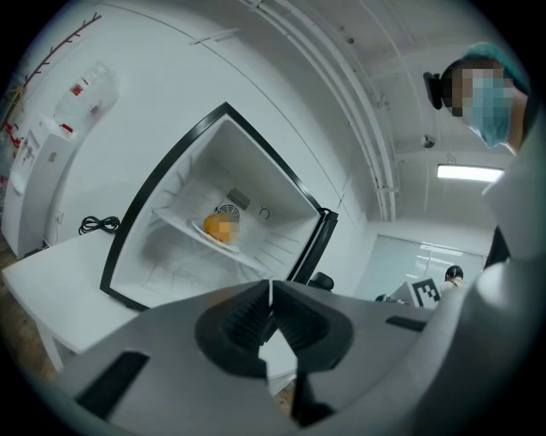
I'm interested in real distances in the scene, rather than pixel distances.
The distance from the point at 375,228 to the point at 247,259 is 335 cm.
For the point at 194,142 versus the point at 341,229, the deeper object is the point at 341,229.
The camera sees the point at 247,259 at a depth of 39 cm.
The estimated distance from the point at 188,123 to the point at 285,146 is 83 cm.
